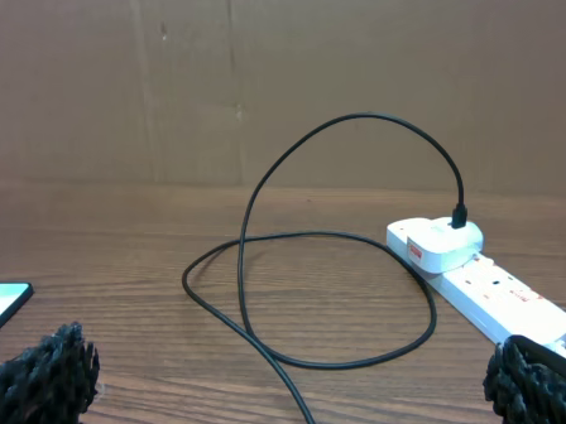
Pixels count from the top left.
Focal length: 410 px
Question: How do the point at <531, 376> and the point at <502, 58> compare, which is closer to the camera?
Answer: the point at <531, 376>

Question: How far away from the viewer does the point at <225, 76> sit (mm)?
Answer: approximately 594 mm

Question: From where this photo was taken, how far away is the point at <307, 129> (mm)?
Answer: approximately 607 mm

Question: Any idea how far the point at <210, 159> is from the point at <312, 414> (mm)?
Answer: approximately 450 mm

